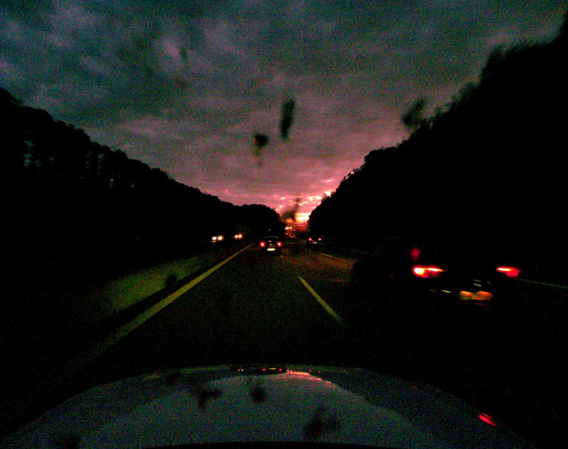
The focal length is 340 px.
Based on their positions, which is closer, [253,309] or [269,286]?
[253,309]

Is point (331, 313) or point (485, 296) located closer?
point (485, 296)

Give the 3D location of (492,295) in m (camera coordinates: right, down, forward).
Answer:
(2.51, 0.85, 4.37)

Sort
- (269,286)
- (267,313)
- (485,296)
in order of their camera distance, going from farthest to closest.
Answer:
(269,286), (267,313), (485,296)

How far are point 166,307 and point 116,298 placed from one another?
3.34 feet

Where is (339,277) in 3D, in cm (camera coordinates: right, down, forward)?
(193, 188, 1236)

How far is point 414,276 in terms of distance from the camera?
5616mm

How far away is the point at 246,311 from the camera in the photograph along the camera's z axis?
668 centimetres

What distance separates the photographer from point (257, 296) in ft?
27.7

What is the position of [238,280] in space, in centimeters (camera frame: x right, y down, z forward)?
(-154, 186, 1129)

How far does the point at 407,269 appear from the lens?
592 centimetres

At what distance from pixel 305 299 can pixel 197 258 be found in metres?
9.07

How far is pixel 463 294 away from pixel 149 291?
6.91m

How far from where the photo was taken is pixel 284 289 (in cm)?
961

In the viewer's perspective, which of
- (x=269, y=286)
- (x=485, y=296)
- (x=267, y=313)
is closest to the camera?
(x=485, y=296)

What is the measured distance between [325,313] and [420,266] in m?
2.00

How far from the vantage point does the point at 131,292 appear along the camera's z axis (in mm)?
7421

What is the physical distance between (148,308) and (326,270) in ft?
29.2

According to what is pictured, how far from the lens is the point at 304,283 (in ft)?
35.3

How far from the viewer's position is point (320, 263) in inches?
716

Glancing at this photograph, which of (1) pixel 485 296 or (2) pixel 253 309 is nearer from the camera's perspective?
(1) pixel 485 296

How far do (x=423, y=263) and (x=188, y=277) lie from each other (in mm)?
8718

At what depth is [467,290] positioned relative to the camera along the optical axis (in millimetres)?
4480
